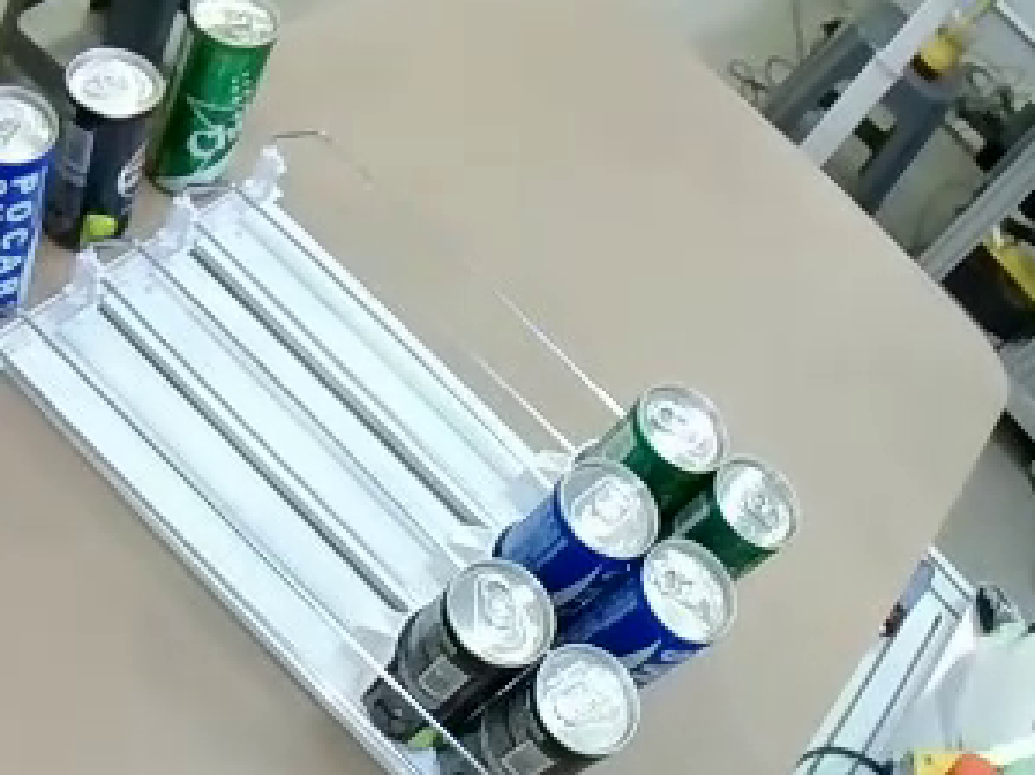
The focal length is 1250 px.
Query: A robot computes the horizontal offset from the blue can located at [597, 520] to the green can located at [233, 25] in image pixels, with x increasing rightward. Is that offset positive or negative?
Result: negative
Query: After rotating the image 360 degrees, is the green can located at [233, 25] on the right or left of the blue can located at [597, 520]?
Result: left
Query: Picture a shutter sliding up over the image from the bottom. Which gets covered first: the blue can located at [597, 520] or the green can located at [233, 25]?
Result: the blue can
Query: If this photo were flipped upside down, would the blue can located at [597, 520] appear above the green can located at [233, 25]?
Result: yes
